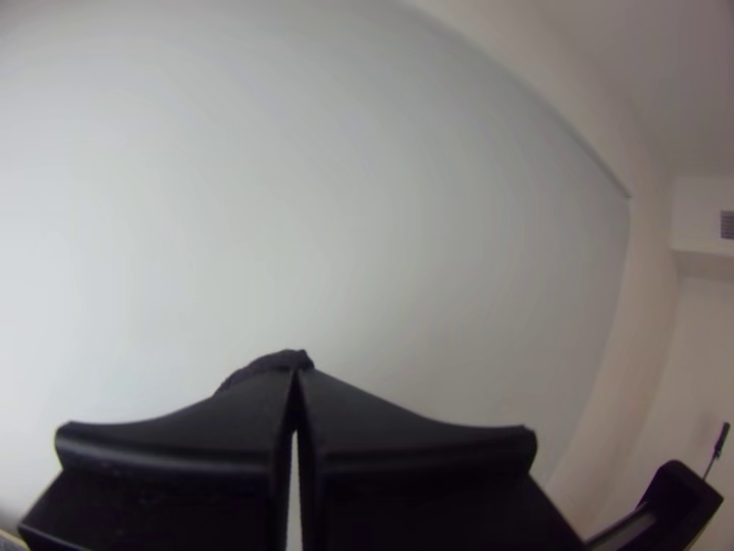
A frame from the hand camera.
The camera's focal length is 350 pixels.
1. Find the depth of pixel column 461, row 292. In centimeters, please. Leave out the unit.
64.8
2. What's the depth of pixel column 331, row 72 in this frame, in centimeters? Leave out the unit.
52.2
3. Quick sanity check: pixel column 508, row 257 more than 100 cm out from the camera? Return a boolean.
False
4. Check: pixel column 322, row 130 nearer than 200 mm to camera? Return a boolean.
False
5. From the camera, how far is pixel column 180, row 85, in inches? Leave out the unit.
17.1
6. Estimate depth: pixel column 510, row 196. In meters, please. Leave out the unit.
0.683
